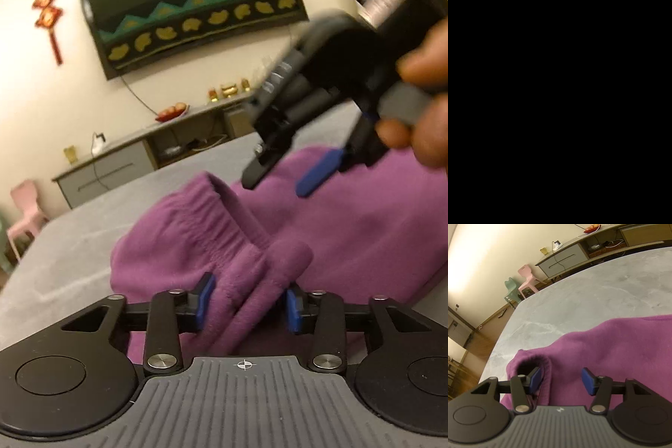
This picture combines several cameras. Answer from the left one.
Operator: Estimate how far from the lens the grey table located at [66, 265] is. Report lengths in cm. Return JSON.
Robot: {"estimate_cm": 36.8}
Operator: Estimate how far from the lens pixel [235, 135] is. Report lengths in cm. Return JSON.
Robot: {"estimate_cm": 161.3}
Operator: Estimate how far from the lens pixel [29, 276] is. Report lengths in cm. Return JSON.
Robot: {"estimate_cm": 38.3}
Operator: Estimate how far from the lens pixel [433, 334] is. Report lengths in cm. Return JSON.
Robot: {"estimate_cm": 6.0}
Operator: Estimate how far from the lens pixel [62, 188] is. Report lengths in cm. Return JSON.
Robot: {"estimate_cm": 157.8}
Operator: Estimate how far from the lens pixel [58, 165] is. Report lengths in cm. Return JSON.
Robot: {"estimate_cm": 184.2}
